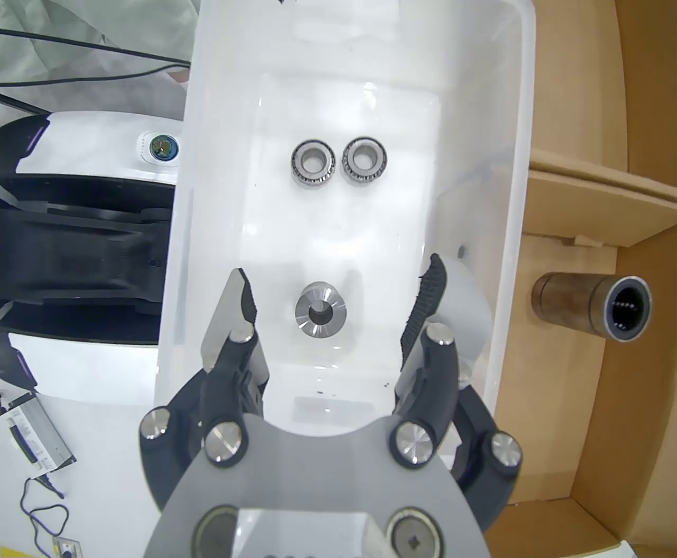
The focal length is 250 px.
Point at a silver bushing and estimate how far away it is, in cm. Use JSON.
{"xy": [313, 161], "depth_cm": 21.9}
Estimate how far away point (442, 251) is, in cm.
21.5
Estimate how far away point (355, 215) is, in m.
0.230
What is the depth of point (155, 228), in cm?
53.2
